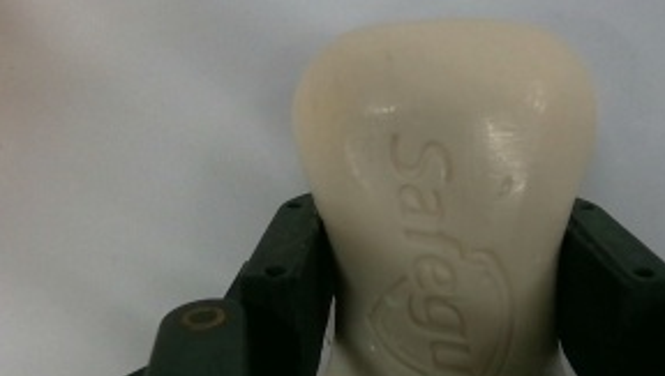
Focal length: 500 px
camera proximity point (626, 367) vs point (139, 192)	point (626, 367)
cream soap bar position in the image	(446, 208)
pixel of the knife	no knife visible
